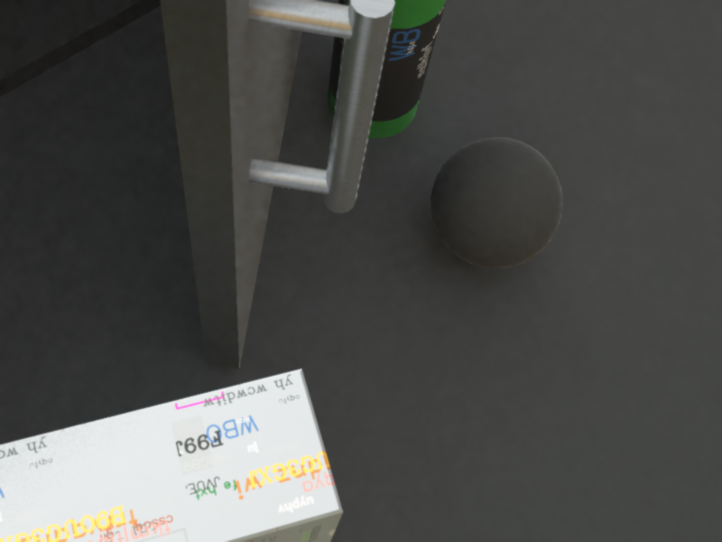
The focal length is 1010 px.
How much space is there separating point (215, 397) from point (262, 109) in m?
0.12

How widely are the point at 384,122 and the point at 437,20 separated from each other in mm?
66

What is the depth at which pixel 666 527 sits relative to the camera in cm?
41.6

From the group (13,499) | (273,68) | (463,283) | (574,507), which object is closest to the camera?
(13,499)

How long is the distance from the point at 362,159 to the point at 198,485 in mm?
118

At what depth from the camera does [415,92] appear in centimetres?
45.7

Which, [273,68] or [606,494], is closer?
[273,68]

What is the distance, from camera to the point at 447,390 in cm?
43.1

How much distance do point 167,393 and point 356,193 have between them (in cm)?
14.1

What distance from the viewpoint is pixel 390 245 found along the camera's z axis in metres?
0.46

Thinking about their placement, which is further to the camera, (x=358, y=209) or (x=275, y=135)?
(x=358, y=209)

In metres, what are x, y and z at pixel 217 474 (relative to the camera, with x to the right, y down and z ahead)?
(-0.034, 0.048, 0.238)

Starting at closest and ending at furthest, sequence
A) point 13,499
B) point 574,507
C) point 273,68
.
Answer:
1. point 13,499
2. point 273,68
3. point 574,507

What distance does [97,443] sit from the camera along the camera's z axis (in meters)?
0.24

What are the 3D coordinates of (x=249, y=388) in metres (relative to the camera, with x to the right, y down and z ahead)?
(-0.027, 0.029, 0.247)

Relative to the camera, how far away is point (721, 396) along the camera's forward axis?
44.3cm

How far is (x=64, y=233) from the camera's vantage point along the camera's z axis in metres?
0.44

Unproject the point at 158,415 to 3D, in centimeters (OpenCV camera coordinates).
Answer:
(-4.9, 3.5, 24.2)

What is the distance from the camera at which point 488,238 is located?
41.6 centimetres

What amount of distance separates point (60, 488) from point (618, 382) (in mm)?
276

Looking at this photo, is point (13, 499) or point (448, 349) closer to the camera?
point (13, 499)

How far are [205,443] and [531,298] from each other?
9.55 inches

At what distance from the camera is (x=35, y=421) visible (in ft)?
1.34
